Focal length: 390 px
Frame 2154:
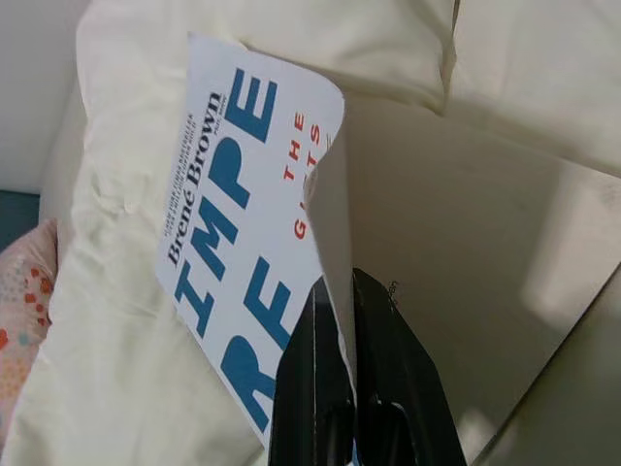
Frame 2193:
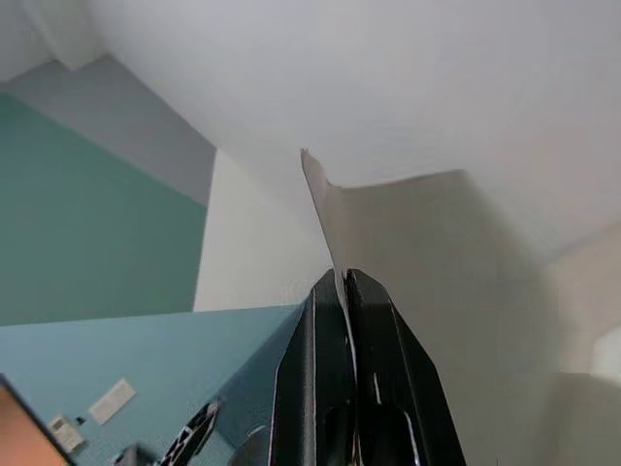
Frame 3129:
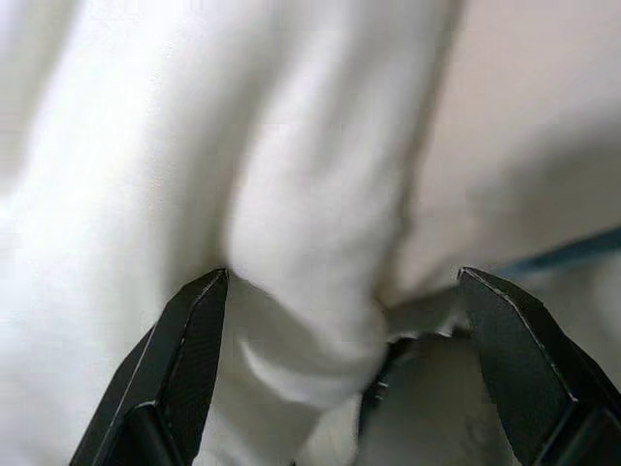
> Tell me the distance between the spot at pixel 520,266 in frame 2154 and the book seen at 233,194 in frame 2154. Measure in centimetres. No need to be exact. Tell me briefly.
The distance is about 11cm.
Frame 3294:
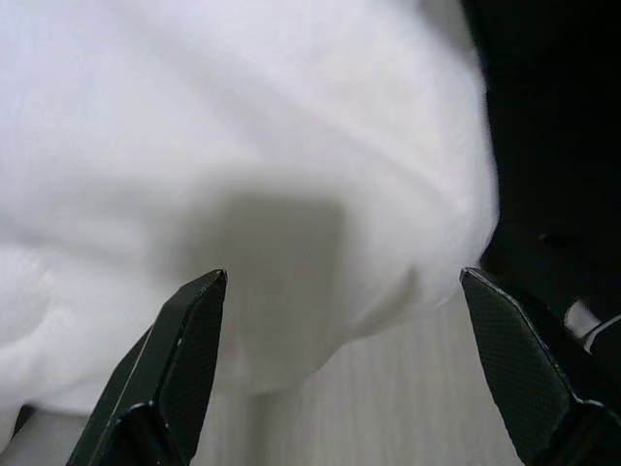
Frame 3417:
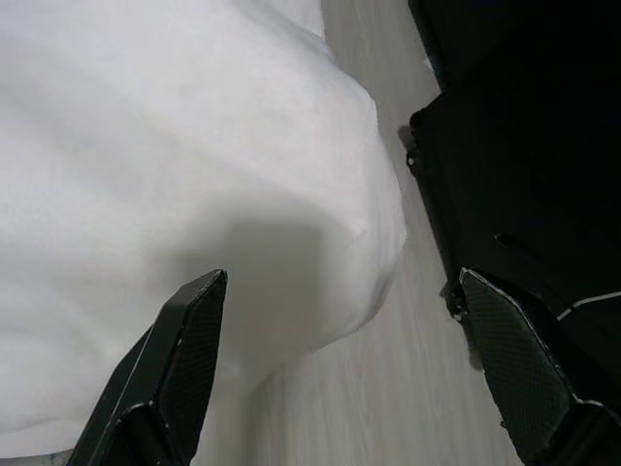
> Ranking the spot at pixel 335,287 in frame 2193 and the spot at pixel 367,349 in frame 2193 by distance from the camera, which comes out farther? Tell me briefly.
The more distant is the spot at pixel 335,287 in frame 2193.
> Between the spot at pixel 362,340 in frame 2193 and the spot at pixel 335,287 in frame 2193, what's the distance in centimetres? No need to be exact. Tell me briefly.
About 2cm apart.
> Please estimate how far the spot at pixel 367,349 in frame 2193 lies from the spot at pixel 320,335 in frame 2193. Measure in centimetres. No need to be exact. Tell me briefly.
1cm or so.
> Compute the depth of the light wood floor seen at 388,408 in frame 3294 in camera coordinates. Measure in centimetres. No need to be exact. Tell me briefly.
63cm.
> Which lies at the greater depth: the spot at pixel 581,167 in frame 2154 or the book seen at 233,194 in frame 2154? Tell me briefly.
That would be the book seen at 233,194 in frame 2154.
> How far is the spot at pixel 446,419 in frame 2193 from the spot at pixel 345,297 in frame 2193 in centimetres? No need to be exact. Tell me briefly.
approx 3cm
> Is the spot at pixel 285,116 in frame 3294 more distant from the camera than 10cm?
yes
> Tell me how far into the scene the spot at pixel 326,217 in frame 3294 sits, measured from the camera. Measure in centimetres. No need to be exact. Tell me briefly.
It's roughly 14cm from the lens.
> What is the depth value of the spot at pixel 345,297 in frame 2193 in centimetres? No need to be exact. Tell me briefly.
It's roughly 9cm from the lens.
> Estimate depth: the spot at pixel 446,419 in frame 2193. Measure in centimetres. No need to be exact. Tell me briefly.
The spot at pixel 446,419 in frame 2193 sits about 7cm away.
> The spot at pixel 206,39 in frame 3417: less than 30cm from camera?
yes
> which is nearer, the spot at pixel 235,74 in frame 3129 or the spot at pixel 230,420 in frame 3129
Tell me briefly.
The spot at pixel 235,74 in frame 3129, by the look of it.
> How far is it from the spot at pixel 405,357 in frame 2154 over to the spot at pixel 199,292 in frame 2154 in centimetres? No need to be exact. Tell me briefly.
14cm or so.
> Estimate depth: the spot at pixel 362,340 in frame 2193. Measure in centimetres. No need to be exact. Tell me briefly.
About 8cm from the camera.
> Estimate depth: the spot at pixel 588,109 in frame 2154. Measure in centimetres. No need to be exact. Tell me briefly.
That's 10cm.
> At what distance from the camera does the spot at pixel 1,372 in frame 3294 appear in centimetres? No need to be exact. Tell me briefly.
11cm.
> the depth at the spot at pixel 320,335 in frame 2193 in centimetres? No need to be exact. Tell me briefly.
8cm from the camera.
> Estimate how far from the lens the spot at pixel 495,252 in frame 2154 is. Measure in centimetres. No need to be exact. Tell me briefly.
10cm, roughly.
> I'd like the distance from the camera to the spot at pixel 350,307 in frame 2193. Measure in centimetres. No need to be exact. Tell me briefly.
Approximately 9cm.
